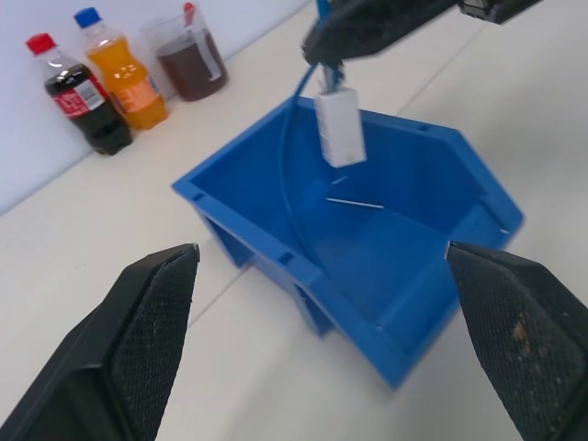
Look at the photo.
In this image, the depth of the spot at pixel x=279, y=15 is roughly 28.5 in.
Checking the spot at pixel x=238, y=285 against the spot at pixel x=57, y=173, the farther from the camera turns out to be the spot at pixel x=57, y=173.
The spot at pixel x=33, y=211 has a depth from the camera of 18.4 in.
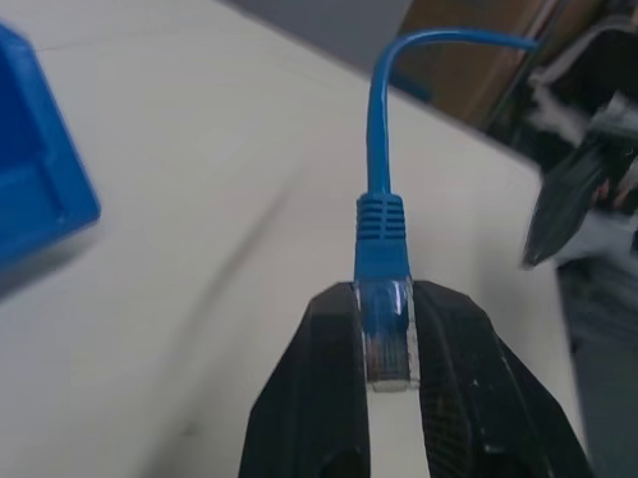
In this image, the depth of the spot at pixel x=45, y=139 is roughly 7.0 in.
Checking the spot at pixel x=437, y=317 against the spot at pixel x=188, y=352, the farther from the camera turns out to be the spot at pixel x=188, y=352.
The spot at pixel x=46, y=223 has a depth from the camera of 6.8 in.
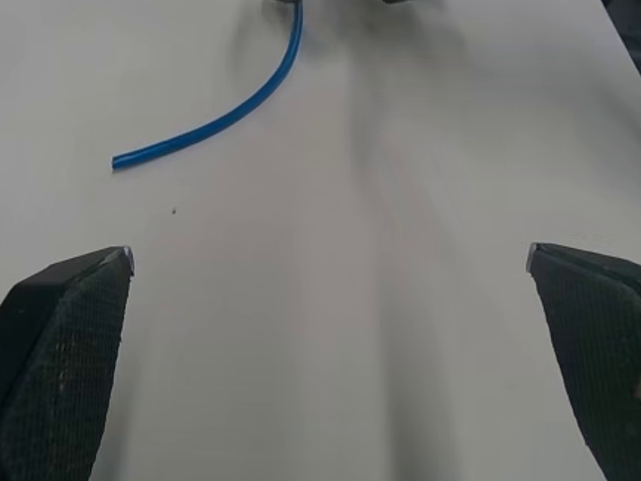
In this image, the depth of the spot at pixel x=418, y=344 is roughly 7.1 in.
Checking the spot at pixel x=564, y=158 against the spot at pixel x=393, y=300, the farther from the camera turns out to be the spot at pixel x=564, y=158.
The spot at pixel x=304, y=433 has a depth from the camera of 6.3 in.
